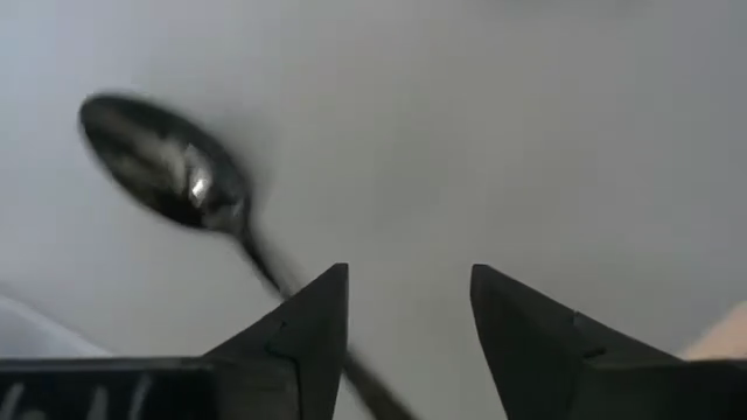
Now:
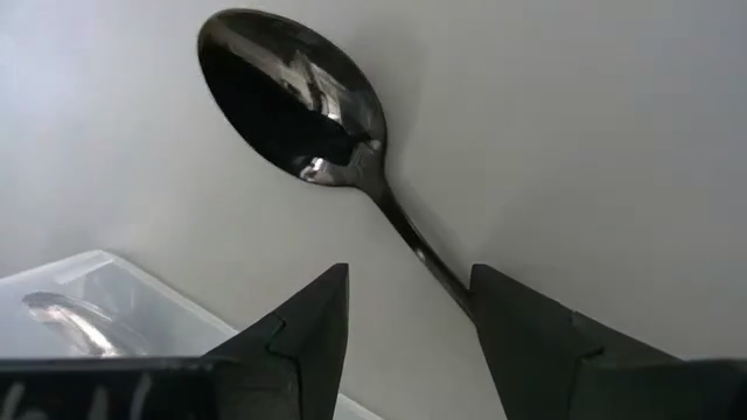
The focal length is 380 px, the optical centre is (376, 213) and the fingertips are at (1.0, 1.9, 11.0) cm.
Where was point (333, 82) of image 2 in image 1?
[202, 156]
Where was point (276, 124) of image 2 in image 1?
[153, 183]
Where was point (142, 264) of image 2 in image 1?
[18, 295]
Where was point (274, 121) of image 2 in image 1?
[152, 181]
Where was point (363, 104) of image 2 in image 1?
[228, 175]
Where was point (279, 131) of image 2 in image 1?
[157, 188]
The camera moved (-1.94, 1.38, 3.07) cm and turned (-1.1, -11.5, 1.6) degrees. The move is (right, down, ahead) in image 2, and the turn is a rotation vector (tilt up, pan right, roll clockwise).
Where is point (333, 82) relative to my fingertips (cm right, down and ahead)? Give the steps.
In image 1: (202, 156)
Lens distortion: small
Corrected for the turn = (202, 156) rotated by (1.1, 11.5, -1.6) degrees = (286, 156)
Disparity in y = 156 - 82 = 74 px
Pixels from centre = 156 - 213 = -57 px
Depth = (focal length * move down - pixels from centre * move ahead) / disparity = (380 * 1.38 - (-57) * 3.07) / 74 = (524.4 - (-174.99)) / 74 = 699.39 / 74 = 9.5 cm
Right of the camera = (x - centre x) * depth / focal length = (333 - 376) * 9.5 / 380 = -1.1 cm
Down from the camera = (y - centre y) * depth / focal length = (82 - 213) * 9.5 / 380 = -3.3 cm
Offset = (right, down, depth) - fingertips = (-1.1, -3.3, 9.5) - (1.0, 1.9, 11.0) = (-2.1, -5.2, -1.5) cm
Between the fingers? no
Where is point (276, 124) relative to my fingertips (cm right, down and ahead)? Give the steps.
In image 1: (153, 183)
Lens distortion: small
Corrected for the turn = (153, 183) rotated by (1.1, 11.5, -1.6) degrees = (245, 183)
Disparity in y = 183 - 124 = 59 px
Pixels from centre = 183 - 213 = -30 px
Depth = (focal length * move down - pixels from centre * move ahead) / disparity = (380 * 1.38 - (-30) * 3.07) / 59 = (524.4 - (-92.1)) / 59 = 616.5 / 59 = 10.4 cm
Right of the camera = (x - centre x) * depth / focal length = (276 - 376) * 10.4 / 380 = -2.7 cm
Down from the camera = (y - centre y) * depth / focal length = (124 - 213) * 10.4 / 380 = -2.4 cm
Offset = (right, down, depth) - fingertips = (-2.7, -2.4, 10.4) - (1.0, 1.9, 11.0) = (-3.7, -4.3, -0.6) cm
Between the fingers? no
